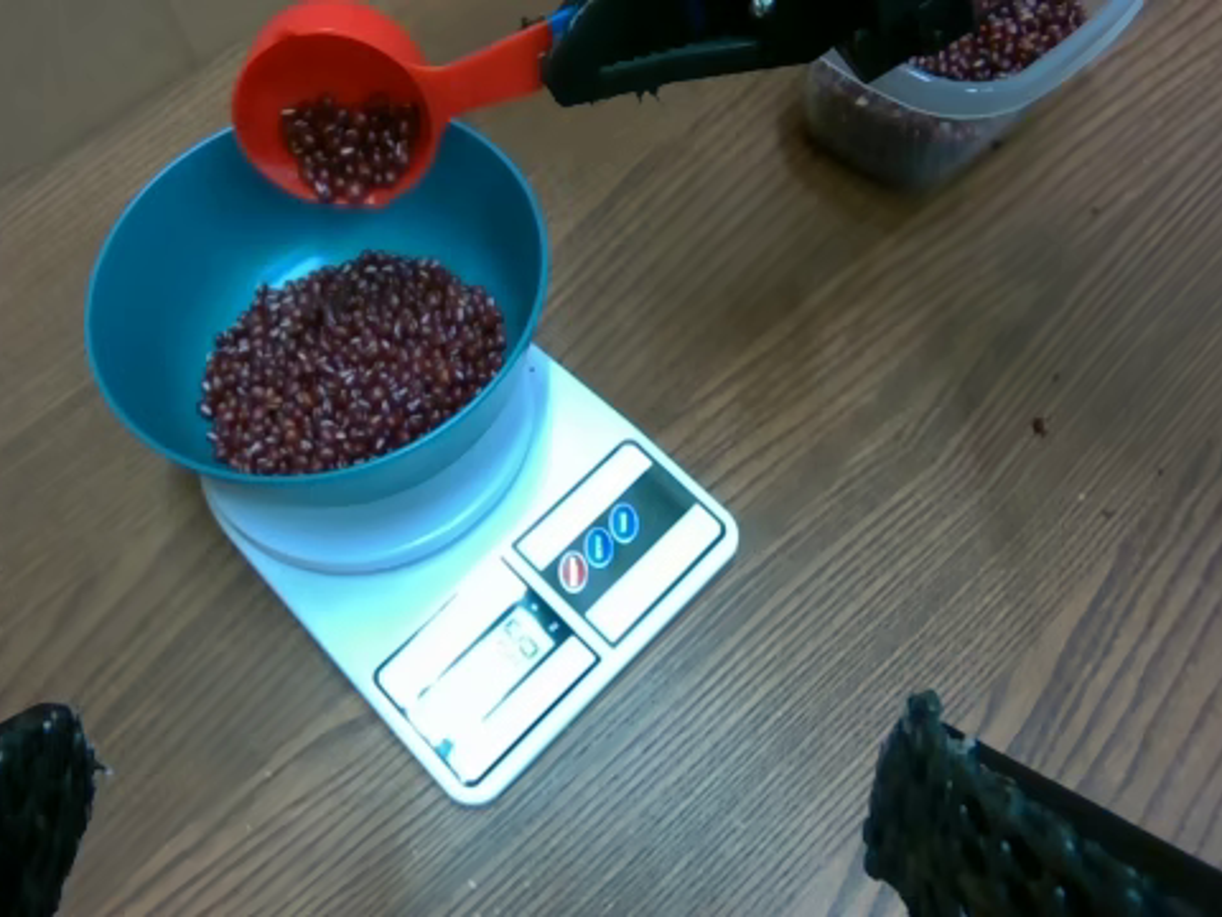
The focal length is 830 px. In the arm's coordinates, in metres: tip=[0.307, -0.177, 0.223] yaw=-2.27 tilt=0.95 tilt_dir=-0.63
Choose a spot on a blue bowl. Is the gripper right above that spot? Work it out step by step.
Blue bowl: at (217, 238)
Where the gripper would land: (551, 853)
Gap right in the image ≈ -0.133 m
Gap up in the image ≈ 0.231 m
Image right, in the arm's axes = (cos(yaw), sin(yaw)) = (cos(-2.27), sin(-2.27)) = (-0.644, -0.765)
Image up, in the arm's axes = (-sin(yaw), cos(yaw)) = (0.765, -0.644)
Move = gap right × image right + gap up × image up = -0.133 × (-0.644, -0.765) + 0.231 × (0.765, -0.644) = (0.262, -0.047) m
New position = tip + move = (0.307, -0.177) + (0.262, -0.047) = (0.569, -0.224) m
Length of the move = √(0.262² + (-0.047)²) = 0.266 m
Lined up (within 0.02 m)? 0.266 ≥ 0.02, so no
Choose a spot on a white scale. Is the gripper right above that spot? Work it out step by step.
White scale: at (482, 589)
Where the gripper would land: (551, 853)
Gap right in the image ≈ -0.024 m
Gap up in the image ≈ 0.092 m
Image right, in the arm's axes = (cos(yaw), sin(yaw)) = (cos(-2.27), sin(-2.27)) = (-0.644, -0.765)
Image up, in the arm's axes = (-sin(yaw), cos(yaw)) = (0.765, -0.644)
Move = gap right × image right + gap up × image up = -0.024 × (-0.644, -0.765) + 0.092 × (0.765, -0.644) = (0.086, -0.041) m
New position = tip + move = (0.307, -0.177) + (0.086, -0.041) = (0.393, -0.218) m
Length of the move = √(0.086² + (-0.041)²) = 0.095 m
Lined up (within 0.02 m)? 0.095 ≥ 0.02, so no
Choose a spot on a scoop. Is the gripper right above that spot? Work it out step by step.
Scoop: at (334, 52)
Where the gripper would land: (551, 853)
Gap right in the image ≈ -0.054 m
Gap up in the image ≈ 0.208 m
Image right, in the arm's axes = (cos(yaw), sin(yaw)) = (cos(-2.27), sin(-2.27)) = (-0.644, -0.765)
Image up, in the arm's axes = (-sin(yaw), cos(yaw)) = (0.765, -0.644)
Move = gap right × image right + gap up × image up = -0.054 × (-0.644, -0.765) + 0.208 × (0.765, -0.644) = (0.194, -0.093) m
New position = tip + move = (0.307, -0.177) + (0.194, -0.093) = (0.501, -0.270) m
Length of the move = √(0.194² + (-0.093)²) = 0.215 m
Lined up (within 0.02 m)? 0.215 ≥ 0.02, so no
